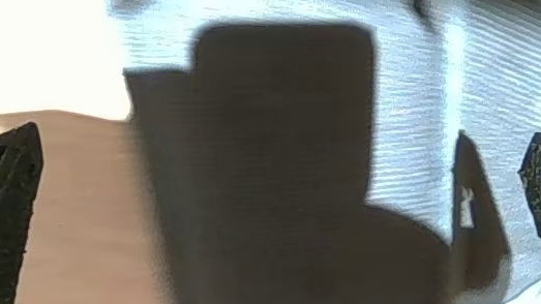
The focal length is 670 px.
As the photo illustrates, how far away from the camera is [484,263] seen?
210 mm

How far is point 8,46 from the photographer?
0.184 metres

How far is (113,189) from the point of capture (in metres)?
0.199

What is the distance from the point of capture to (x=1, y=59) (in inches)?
7.27

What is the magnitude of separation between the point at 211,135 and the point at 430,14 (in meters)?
0.070

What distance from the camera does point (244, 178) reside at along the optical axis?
0.195m

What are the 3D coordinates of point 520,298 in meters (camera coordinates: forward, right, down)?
(0.220, 0.081, 0.048)

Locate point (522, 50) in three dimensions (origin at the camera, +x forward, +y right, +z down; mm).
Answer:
(197, 73, -29)

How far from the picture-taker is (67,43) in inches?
7.30

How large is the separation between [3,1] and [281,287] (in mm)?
116

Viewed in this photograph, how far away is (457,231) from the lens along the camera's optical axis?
206 millimetres

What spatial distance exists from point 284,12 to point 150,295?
0.097 m

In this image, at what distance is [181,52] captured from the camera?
18.7 cm

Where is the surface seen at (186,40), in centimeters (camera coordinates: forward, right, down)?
(18.6, -2.3, -3.1)

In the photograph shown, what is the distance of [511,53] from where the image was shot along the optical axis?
0.644ft

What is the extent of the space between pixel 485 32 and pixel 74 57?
0.382ft
